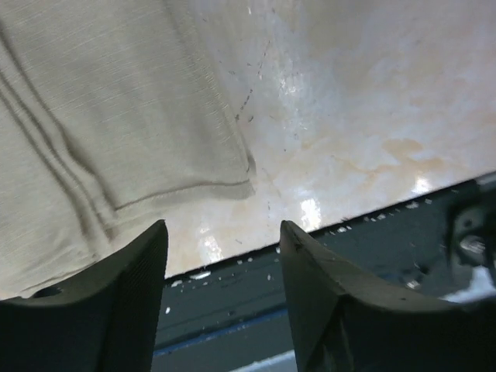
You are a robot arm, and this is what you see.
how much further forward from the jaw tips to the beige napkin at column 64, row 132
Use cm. 4.8 centimeters
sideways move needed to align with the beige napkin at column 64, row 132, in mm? 81 millimeters left
